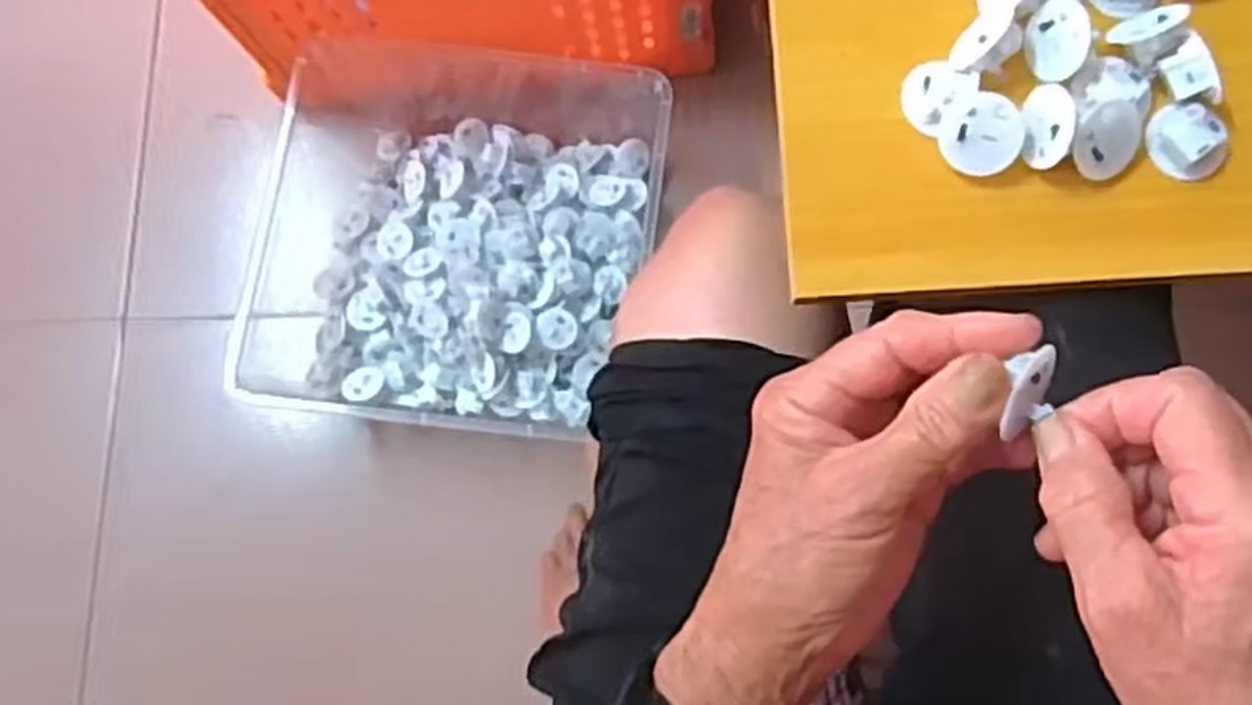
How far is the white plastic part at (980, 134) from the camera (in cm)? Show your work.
Edge pixels: (980, 89), (980, 179)
Real span ≈ 3.6 cm
Apparent span = 179 - 89 = 90 px
Focal length ≈ 1030 px
Depth = focal length * real span / apparent span = 1030 * 3.6 / 90 = 41.2 cm
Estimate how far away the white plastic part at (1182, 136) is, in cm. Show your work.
Edge pixels: (1144, 141), (1229, 141)
Real span ≈ 3.5 cm
Apparent span = 1229 - 1144 = 85 px
Depth = focal length * real span / apparent span = 1030 * 3.5 / 85 = 42.4 cm
